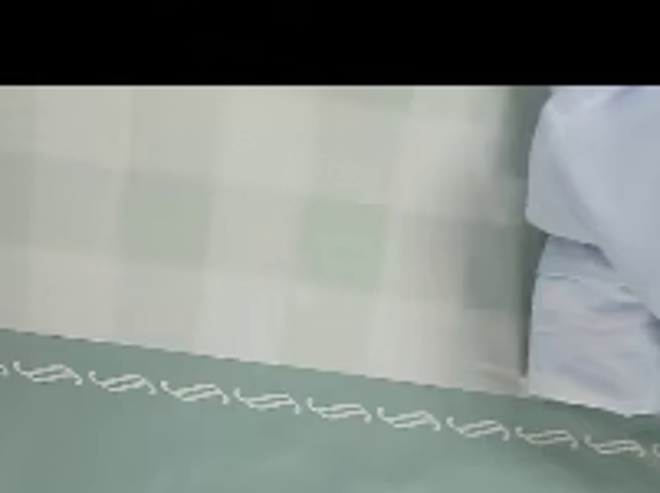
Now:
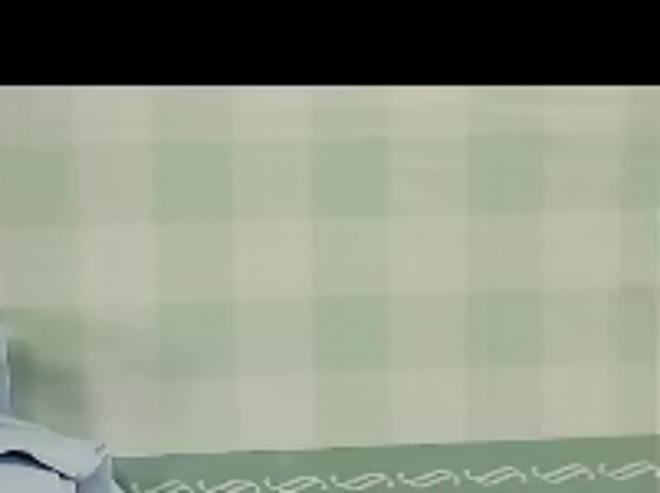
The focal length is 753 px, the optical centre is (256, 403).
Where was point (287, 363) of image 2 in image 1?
[417, 296]
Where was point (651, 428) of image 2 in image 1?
out of view
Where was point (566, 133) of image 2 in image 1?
out of view
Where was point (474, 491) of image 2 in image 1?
[575, 459]
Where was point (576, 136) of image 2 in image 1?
out of view
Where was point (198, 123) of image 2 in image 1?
out of view
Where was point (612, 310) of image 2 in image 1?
out of view
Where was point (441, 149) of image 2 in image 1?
out of view
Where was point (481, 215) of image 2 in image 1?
out of view
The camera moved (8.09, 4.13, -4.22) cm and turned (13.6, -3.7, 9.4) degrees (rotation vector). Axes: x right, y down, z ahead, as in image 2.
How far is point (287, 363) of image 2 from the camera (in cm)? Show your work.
Match in image 1: (417, 296)
Lens distortion: small
Without the rotation = (417, 296) rotated by (-13.6, 3.7, -9.4) degrees = (462, 446)
Parallax in x = 462 - 287 = 175 px
Pixels from centre = 462 - 256 = 206 px
Depth = (focal length * move right - pixels from centre * move ahead) / parallax = (753 * 8.09 - 206 * (-4.22)) / 175 = (6091.77 - (-869.32)) / 175 = 6961.09 / 175 = 39.8 cm
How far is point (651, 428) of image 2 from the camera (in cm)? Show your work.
Match in image 1: out of view, so can't triangulate
Depth: about 40.2 cm
